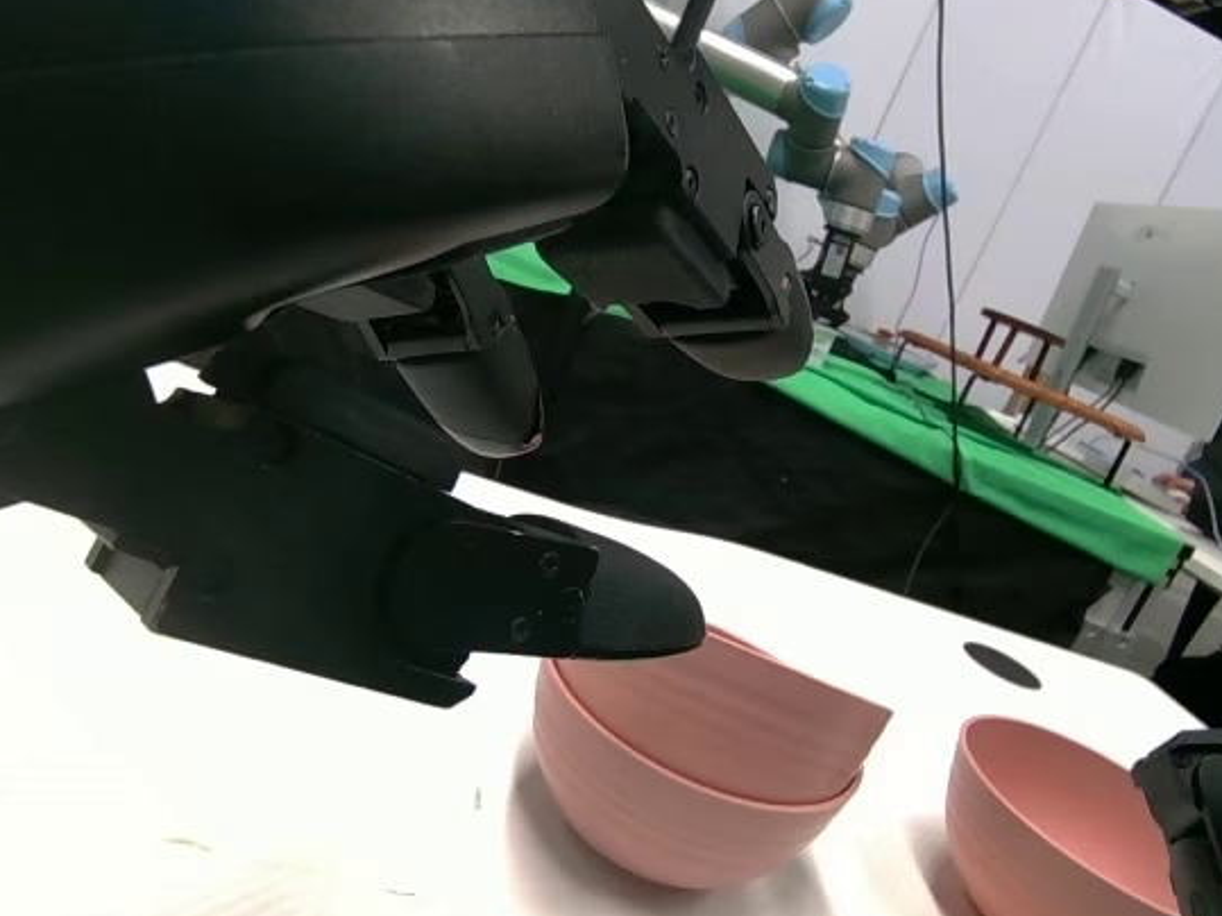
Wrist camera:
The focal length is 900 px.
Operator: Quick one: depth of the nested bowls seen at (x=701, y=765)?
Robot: That's 264 millimetres.
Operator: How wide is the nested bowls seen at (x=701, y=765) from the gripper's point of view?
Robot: I'd put it at 99 millimetres.
